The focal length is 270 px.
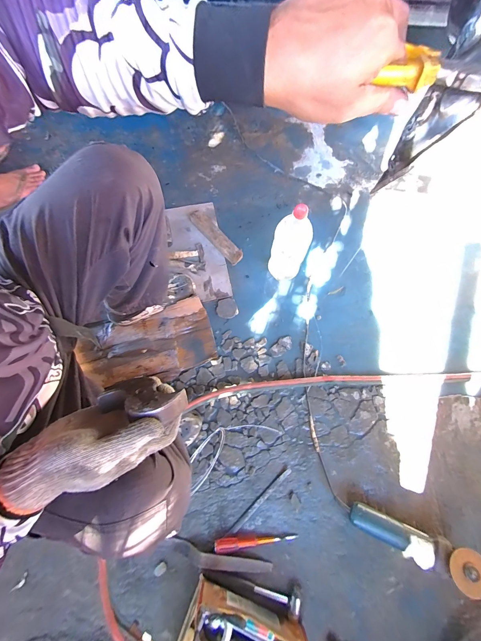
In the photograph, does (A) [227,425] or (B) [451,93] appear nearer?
(B) [451,93]

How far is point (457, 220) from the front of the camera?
97.7cm

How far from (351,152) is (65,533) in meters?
1.31

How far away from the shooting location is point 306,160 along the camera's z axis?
1.02 metres

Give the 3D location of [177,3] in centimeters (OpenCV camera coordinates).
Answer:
(-4.7, -23.7, 19.9)

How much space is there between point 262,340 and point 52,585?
0.78m

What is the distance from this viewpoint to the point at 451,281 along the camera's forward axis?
0.91 m

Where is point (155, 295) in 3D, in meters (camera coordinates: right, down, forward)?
(-0.224, -0.067, 0.719)

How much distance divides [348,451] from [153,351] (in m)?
0.60

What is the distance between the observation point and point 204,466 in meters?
0.72

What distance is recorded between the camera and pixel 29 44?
20.4cm

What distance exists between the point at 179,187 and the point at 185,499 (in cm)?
96.1

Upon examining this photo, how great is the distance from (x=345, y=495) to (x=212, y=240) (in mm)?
797

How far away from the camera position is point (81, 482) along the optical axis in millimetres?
272

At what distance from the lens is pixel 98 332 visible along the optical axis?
80.8 centimetres

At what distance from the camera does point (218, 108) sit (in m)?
1.11

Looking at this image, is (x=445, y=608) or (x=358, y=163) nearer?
(x=445, y=608)

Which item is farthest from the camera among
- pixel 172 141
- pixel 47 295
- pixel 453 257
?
pixel 172 141

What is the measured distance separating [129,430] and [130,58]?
329 mm

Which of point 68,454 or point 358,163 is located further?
point 358,163

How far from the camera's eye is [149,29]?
0.662ft

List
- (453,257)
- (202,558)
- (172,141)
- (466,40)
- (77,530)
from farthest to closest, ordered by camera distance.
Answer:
(172,141) > (453,257) > (202,558) > (77,530) > (466,40)

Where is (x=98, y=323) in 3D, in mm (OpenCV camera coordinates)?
(-422, 7, 815)
